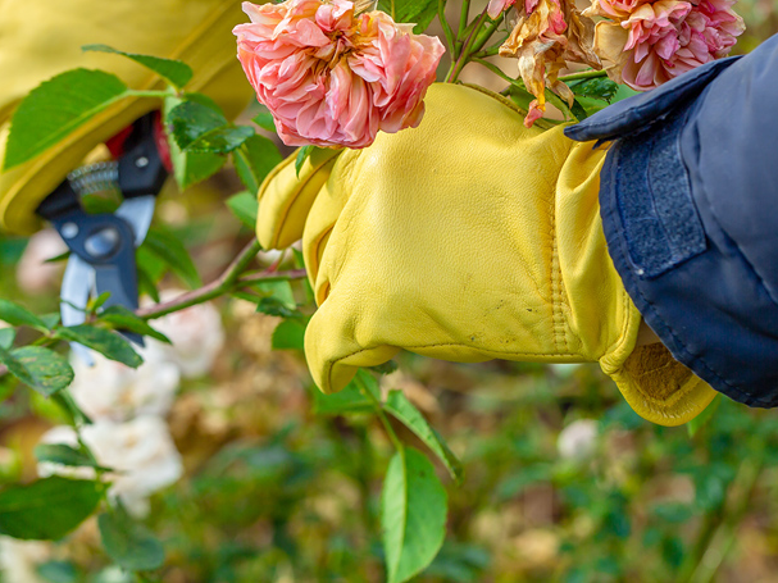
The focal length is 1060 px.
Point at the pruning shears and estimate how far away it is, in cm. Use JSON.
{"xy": [107, 223], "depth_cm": 48.4}
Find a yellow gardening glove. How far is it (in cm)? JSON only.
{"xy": [465, 254], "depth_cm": 34.2}
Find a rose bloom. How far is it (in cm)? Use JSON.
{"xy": [335, 69], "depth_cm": 32.2}
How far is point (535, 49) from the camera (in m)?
0.329
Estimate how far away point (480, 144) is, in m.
0.350
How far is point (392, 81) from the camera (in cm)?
31.5
